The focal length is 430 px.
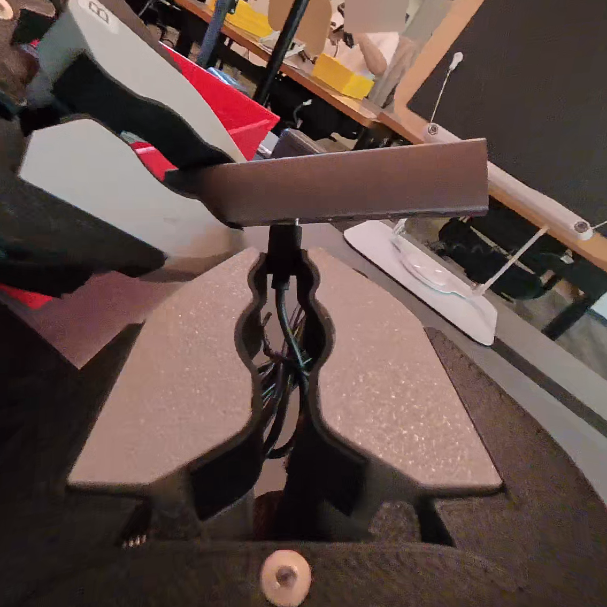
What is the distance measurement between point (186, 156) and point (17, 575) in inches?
4.76

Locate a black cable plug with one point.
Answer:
(283, 247)

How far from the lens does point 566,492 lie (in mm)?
67

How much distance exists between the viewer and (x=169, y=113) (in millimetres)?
128

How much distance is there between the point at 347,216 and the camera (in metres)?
0.132

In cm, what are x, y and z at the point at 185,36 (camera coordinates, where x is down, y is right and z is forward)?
(-148.9, -66.5, 225.7)

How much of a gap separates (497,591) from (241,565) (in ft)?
0.097

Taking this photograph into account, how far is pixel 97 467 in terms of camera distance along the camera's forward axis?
66 mm

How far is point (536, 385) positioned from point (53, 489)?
54.2cm

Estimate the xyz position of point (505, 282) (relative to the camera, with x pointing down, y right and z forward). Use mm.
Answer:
(-109, 874, 1945)

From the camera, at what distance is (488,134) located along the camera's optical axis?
1.603 ft

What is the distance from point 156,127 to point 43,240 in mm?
63

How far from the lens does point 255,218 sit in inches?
5.44

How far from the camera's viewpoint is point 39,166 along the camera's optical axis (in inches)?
3.47

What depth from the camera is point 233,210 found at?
0.140 meters
